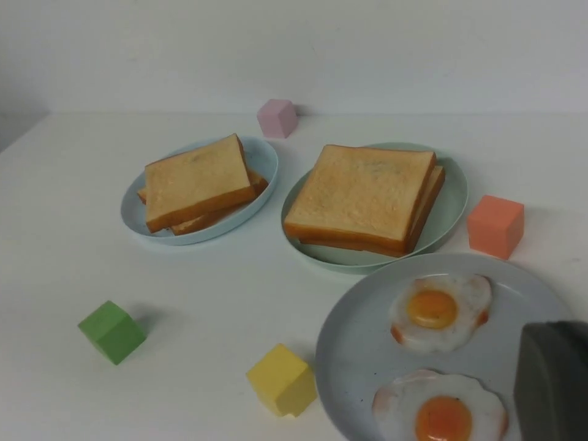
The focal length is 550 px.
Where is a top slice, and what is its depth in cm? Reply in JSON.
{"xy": [198, 184], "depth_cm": 61.2}
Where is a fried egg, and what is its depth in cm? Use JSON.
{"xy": [432, 406], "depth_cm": 38.2}
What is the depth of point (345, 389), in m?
0.416
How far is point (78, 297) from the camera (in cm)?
57.0
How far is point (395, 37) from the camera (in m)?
0.621
